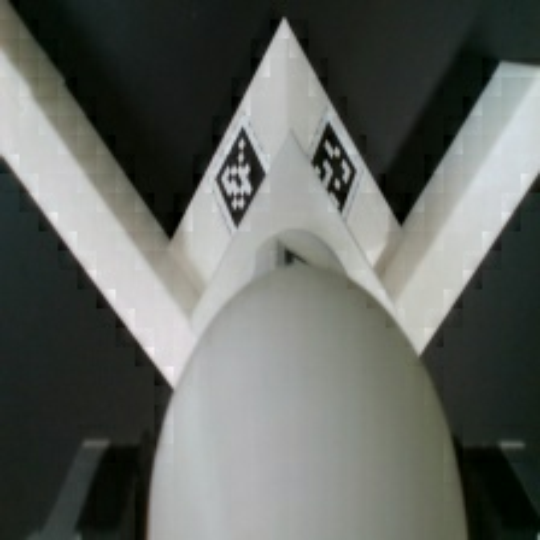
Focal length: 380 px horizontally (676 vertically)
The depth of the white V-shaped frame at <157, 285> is 170 mm.
